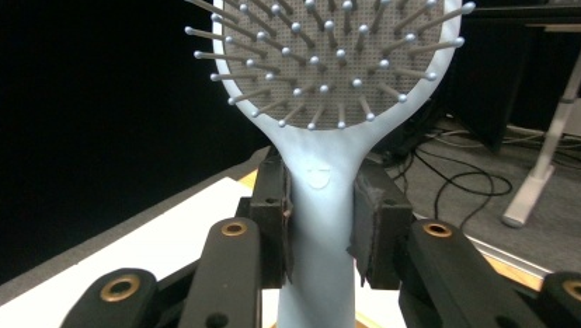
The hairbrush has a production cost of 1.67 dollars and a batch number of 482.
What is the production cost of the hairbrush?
The production cost of the hairbrush is 1.67 dollars.

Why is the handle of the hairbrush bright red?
The handle of the hairbrush is not red; it is light blue.

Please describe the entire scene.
A black gripper holds a light blue hairbrush with a grey pad and ball-tipped bristles in front of the camera. Beneath it is a white surface with a light wood-coloured edge. In the background are a dark area on the left and a grey floor with black cables and a pale support leg on the right.

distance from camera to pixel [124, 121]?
65.4cm

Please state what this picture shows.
The picture shows a light blue hairbrush held upright by its handle between the black jaws of a gripper.

